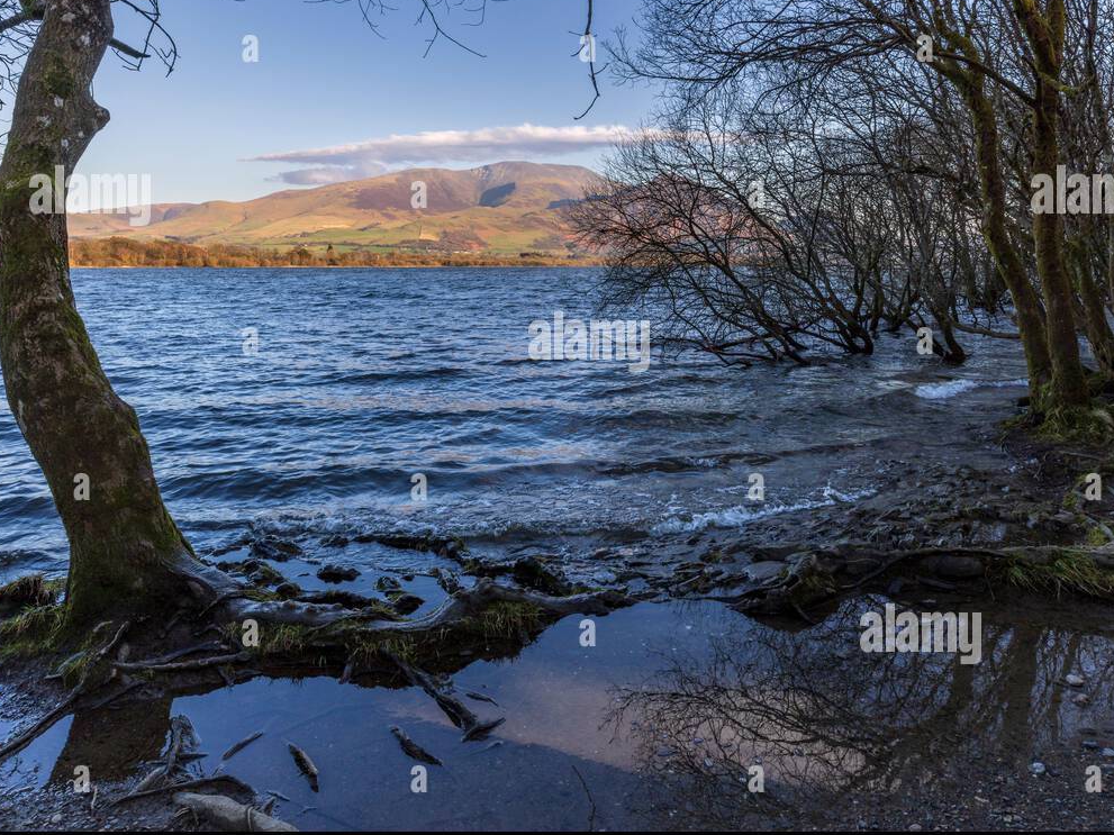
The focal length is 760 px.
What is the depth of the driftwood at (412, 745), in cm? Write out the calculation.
Opposite edges: (391, 727), (438, 765)
Real span ≈ 38.6 cm
Apparent span = √((438 − 391)² + (765 − 727)²) = 60 px
Distance = focal length × real span ÷ apparent span = 760 × 38.6 ÷ 60 = 488.9 cm
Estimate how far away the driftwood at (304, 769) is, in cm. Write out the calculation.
Opposite edges: (289, 743), (319, 789)
Real span ≈ 34.1 cm
Apparent span = √((319 − 289)² + (789 − 743)²) = 55 px
Distance = focal length × real span ÷ apparent span = 760 × 34.1 ÷ 55 = 471.2 cm
